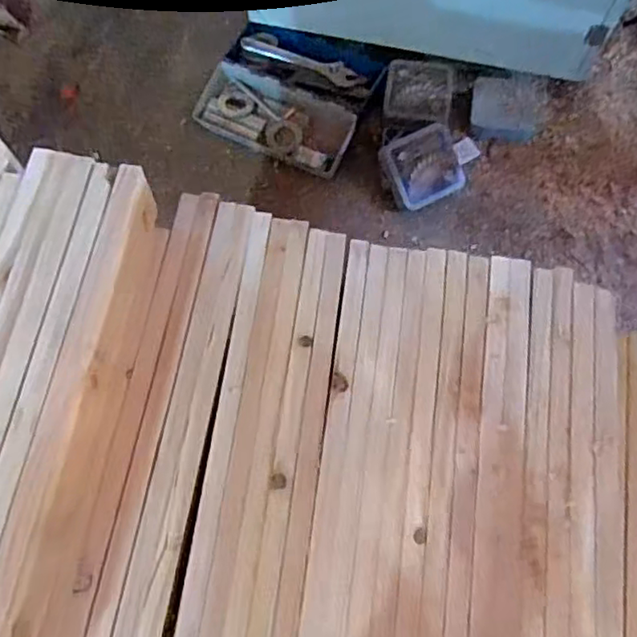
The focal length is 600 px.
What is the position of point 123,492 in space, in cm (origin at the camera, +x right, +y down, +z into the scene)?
(-16.3, 14.5, 49.9)

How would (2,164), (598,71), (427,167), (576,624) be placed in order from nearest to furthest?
(576,624) < (2,164) < (427,167) < (598,71)

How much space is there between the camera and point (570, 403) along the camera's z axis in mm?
518

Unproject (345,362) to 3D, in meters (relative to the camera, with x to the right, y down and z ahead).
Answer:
(0.024, 0.039, 0.537)

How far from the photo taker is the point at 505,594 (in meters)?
0.463

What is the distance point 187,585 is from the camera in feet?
1.548

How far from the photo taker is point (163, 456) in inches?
20.12

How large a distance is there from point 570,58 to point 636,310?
0.563 m

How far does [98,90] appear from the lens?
1538 millimetres

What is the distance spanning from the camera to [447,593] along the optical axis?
467 millimetres

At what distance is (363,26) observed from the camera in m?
1.441

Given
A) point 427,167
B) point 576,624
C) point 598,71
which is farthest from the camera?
point 598,71

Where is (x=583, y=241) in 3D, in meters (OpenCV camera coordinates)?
(0.593, -0.173, 1.337)

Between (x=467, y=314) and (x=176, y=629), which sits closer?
(x=176, y=629)

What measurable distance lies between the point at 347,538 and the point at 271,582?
6.9 centimetres

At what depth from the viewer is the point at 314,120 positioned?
1406 mm

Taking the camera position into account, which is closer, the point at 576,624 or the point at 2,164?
the point at 576,624

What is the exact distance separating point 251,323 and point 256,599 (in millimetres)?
232

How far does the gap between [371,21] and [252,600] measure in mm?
1366

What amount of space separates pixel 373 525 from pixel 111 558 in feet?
0.697

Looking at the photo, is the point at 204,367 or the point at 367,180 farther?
the point at 367,180

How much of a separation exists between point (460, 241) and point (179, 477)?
990 mm

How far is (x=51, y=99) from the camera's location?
1555mm
